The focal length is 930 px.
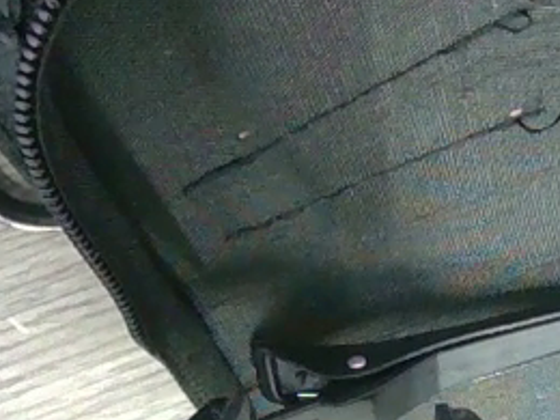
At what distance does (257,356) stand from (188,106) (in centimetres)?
4.8

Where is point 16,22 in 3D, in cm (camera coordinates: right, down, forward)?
(-3.7, -2.6, 13.8)

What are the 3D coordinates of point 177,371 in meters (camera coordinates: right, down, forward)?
(-0.018, 0.028, 0.162)

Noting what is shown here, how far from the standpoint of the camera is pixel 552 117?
0.499ft

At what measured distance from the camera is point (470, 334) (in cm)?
16.6

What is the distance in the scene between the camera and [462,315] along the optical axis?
0.168 metres

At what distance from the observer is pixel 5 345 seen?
0.170 metres

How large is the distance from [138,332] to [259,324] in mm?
21

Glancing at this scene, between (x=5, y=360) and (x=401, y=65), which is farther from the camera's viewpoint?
(x=5, y=360)

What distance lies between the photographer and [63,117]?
0.144 meters

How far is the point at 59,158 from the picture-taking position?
0.144m

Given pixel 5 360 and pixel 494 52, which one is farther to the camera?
pixel 5 360

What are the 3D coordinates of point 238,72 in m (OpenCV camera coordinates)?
(-0.006, -0.020, 0.143)

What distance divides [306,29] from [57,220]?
0.052 m

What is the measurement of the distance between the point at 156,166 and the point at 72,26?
0.024 m

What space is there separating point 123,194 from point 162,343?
0.027 metres

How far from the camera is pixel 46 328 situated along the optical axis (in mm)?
169

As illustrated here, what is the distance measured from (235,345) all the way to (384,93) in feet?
0.171

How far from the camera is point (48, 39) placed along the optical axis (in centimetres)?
13.6

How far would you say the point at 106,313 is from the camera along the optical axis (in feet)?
0.555

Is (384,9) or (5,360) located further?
(5,360)
